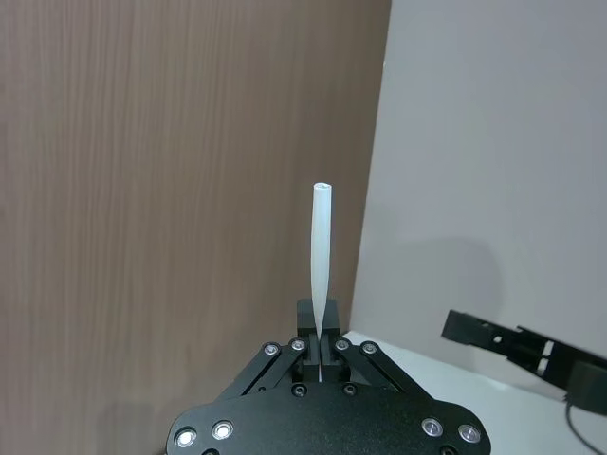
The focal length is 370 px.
Depth comparison of pixel (265, 183) and pixel (391, 254): the farther is pixel (391, 254).
Depth comparison of pixel (385, 45) and pixel (87, 154): the farther is pixel (385, 45).
Pixel (496, 48) sits 25.7 inches from the camera.
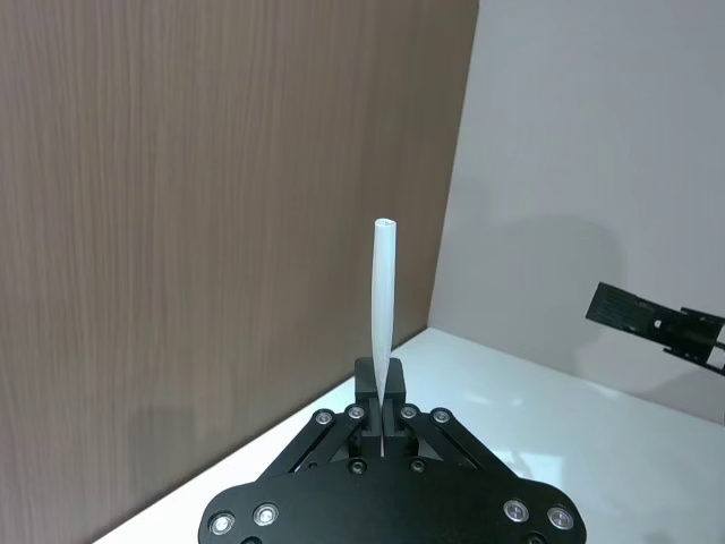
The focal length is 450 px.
Depth comparison of pixel (308, 458) and pixel (22, 343): the farther is pixel (22, 343).
Depth comparison of pixel (344, 268) and pixel (452, 475): the farther is pixel (344, 268).
Pixel (416, 313) sits 31.6 inches from the camera.
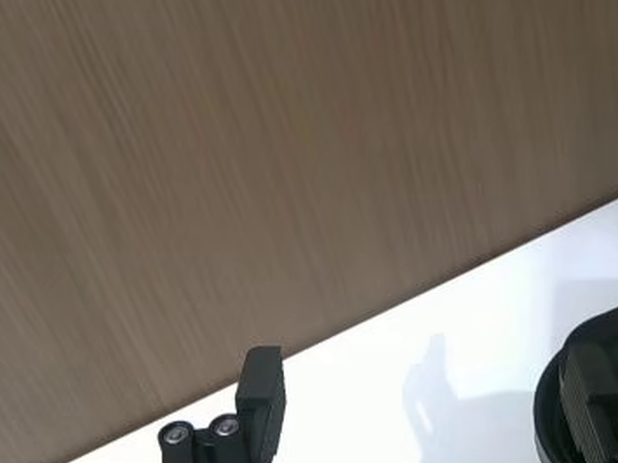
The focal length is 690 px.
Depth comparison of pixel (68, 157) and pixel (561, 20): the farther is pixel (561, 20).
Depth comparison of pixel (261, 408) and pixel (40, 134): the farther is pixel (40, 134).
Pixel (183, 300) sits 15.7 inches from the camera.
